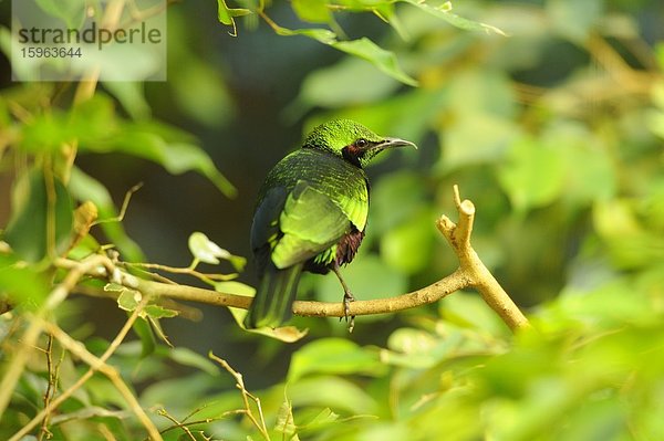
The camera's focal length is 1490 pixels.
What's the distance from my viewpoint to the twig at pixel [377, 305], in mm? Reply in plain English.
=> I'd estimate 1010mm.
what depth is the sunlit leaf at pixel [333, 359] at
(in mm) Reply in plain English.
=> Estimated at 1316mm.
What distance separates the bird perched on branch from the camera, in mm? Reply in plain English.
=> The camera is 1025mm from the bird perched on branch.
Is the green leaf at pixel [356, 50] in front of the spot at pixel [484, 233], as seen from the camera? Return a boolean.
=> true
In terms of depth, which comes first from the camera: the spot at pixel [468, 132] or the spot at pixel [286, 268]? Reply in plain English.
=> The spot at pixel [286, 268], by the look of it.
